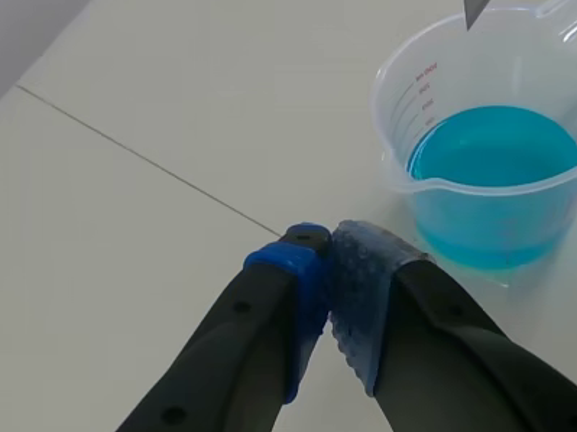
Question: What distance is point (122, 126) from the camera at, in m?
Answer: 0.390 meters, roughly.

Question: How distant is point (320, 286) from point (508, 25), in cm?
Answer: Around 18.5 centimeters, point to point.

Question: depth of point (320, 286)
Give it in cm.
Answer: Somewhere near 10.6 centimeters.

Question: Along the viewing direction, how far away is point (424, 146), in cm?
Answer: It's roughly 28.0 centimeters from the lens.

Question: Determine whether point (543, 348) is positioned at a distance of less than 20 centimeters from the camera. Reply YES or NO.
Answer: NO

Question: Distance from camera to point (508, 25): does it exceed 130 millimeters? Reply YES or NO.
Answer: YES

